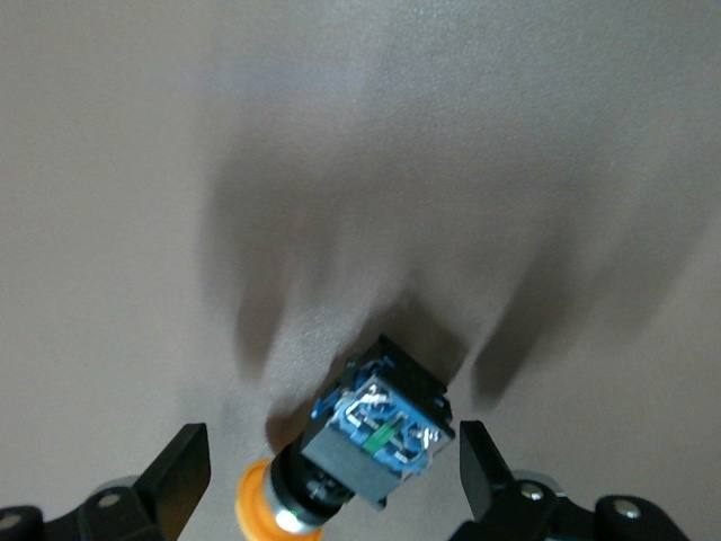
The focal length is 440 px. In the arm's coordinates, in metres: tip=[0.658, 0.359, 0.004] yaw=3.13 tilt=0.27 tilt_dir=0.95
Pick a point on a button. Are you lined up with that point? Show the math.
Button: pixel (355, 445)
Spot straight below the gripper: (334, 431)
Offset right in the picture: about 0.012 m
Offset up in the picture: about 0.014 m, ignoring height (the point only appears below the landing spot because of the viewpoint)
Picture right, in the arm's axes = (cos(yaw), sin(yaw)) = (cos(3.13), sin(3.13)) = (-1.000, 0.012)
Picture up, in the arm's axes = (-sin(yaw), cos(yaw)) = (-0.012, -1.000)
Move = offset right * picture right + offset up * picture up = 0.012 * (-1.000, 0.012) + 0.014 * (-0.012, -1.000) = (-0.012, -0.014) m
New position = tip + move = (0.658, 0.359) + (-0.012, -0.014) = (0.646, 0.345) m
Length of the move = sqrt((-0.012)^2 + (-0.014)^2) = 0.018 m
Lined up (within 0.02 m)? 0.018 < 0.02, so yes
